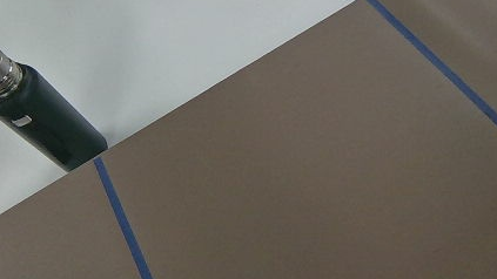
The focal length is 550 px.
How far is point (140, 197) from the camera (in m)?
0.62
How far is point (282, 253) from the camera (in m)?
0.56
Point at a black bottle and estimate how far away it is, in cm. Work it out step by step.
Location: (32, 115)
Endpoints: (12, 129), (54, 86)
Apparent size = √((54 − 12)² + (129 − 86)²) = 60 px
Actual size ≈ 6.9 cm
Distance from the camera = focal length × actual size ÷ apparent size = 550 × 6.9 ÷ 60 = 63.2 cm
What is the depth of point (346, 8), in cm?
71.3
